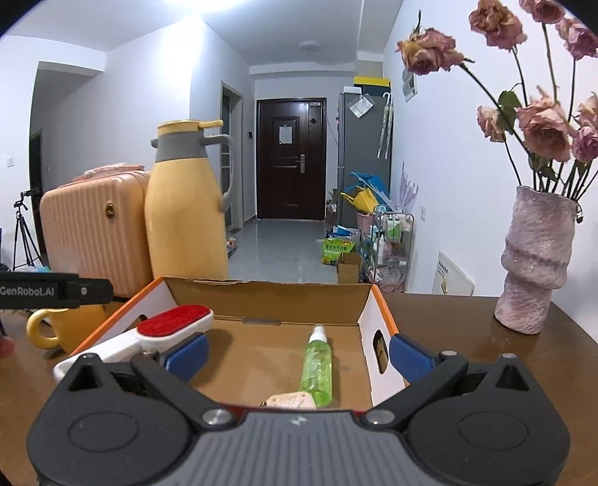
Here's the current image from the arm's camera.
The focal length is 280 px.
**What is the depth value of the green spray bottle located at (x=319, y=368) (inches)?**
11.3 inches or so.

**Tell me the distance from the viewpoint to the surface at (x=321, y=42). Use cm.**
That's 278.0 centimeters.

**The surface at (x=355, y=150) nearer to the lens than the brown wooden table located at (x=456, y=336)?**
nope

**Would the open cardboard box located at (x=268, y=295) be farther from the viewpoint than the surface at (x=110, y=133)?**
nope

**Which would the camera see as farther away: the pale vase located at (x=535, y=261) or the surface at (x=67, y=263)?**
Probably the surface at (x=67, y=263).

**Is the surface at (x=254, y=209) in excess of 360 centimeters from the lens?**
yep

